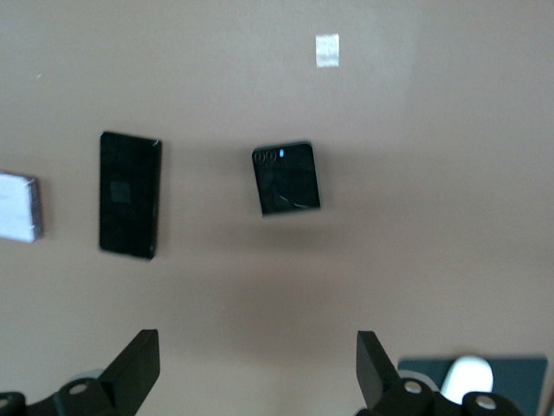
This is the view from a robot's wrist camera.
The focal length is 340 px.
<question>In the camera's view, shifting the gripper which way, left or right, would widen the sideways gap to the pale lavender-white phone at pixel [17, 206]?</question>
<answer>Right</answer>
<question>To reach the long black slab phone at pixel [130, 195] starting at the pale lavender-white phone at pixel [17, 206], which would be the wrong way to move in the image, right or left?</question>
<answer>Left</answer>
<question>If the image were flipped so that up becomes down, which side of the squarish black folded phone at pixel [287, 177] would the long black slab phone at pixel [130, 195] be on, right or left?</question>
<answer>Left</answer>
